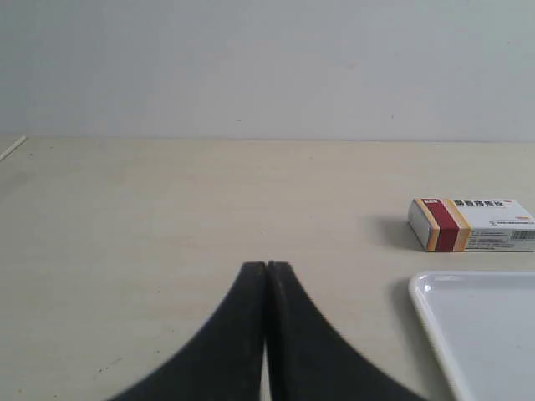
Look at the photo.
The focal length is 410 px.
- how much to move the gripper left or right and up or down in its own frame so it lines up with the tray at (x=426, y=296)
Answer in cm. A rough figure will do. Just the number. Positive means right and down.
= (+15, +16)
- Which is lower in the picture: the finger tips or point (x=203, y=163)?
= the finger tips
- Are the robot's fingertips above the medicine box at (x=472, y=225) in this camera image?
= no
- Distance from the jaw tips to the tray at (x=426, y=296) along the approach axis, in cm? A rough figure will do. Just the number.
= 22
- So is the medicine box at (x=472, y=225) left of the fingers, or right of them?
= right
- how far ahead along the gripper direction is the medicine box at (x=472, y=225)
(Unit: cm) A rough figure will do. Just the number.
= 29
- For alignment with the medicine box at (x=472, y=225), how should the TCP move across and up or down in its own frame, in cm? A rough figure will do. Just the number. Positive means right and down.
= (+21, +12)
